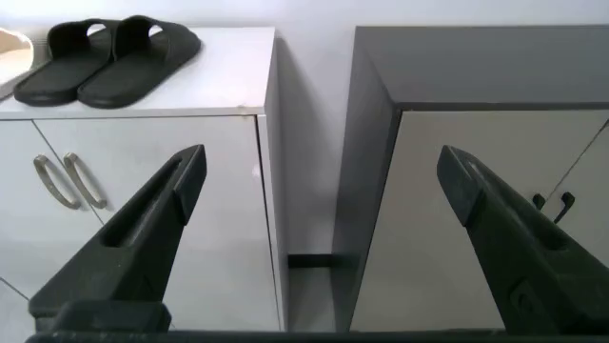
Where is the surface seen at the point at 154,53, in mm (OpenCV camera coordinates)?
(-250, -197, 520)

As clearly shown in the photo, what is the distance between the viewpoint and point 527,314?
0.077m

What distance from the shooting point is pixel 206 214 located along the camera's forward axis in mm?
577

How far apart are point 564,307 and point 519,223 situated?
2.4cm

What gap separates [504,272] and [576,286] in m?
0.020

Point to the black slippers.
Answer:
(105,58)

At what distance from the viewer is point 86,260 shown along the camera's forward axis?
7.0 centimetres

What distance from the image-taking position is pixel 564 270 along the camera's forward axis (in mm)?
71

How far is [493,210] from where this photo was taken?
0.304ft

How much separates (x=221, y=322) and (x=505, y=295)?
0.890 metres

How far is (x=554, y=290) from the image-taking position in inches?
2.71

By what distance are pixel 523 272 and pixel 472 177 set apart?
1.36 inches

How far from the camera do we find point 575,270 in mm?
71

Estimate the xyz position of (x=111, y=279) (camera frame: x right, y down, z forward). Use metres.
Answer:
(-0.041, 0.023, 0.066)

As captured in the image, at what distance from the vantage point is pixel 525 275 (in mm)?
79
